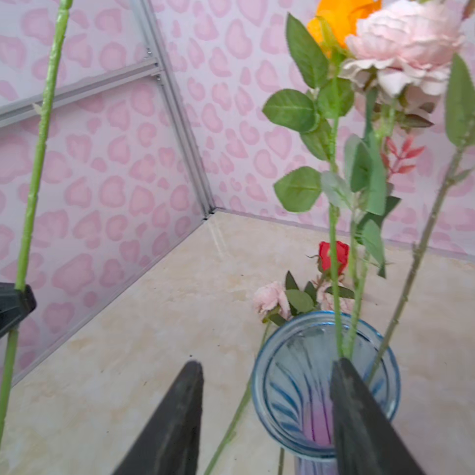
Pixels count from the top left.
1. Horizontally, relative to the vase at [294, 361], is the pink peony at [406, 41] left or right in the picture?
right
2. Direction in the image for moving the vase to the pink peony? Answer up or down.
up
